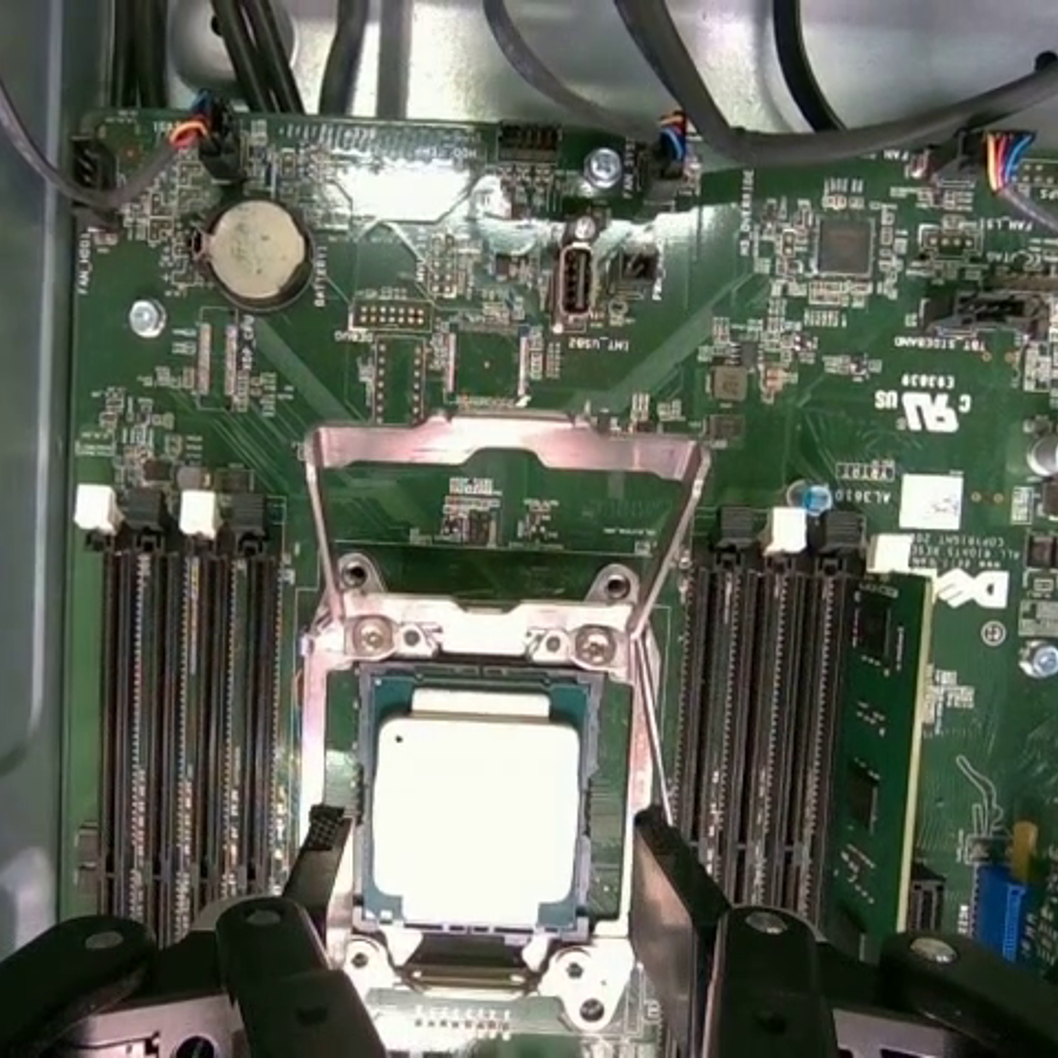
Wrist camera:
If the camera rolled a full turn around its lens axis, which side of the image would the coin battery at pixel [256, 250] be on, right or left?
Left
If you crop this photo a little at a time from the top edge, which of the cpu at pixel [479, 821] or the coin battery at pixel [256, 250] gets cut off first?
The coin battery
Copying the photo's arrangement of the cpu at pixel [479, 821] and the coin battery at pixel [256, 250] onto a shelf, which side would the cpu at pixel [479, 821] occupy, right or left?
Right
